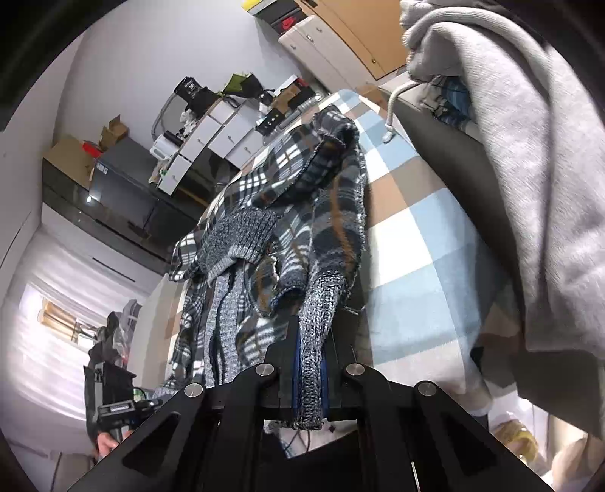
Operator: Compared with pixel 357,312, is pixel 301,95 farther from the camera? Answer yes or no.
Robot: Yes.
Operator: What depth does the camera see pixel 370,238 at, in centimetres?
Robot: 21.7
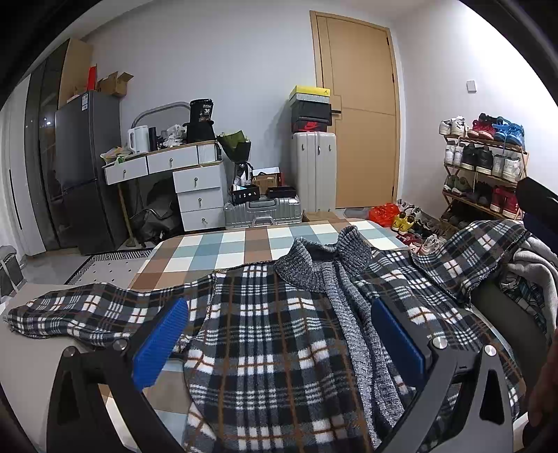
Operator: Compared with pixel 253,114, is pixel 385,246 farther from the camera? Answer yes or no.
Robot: No.
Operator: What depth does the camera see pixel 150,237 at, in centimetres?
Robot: 152.7
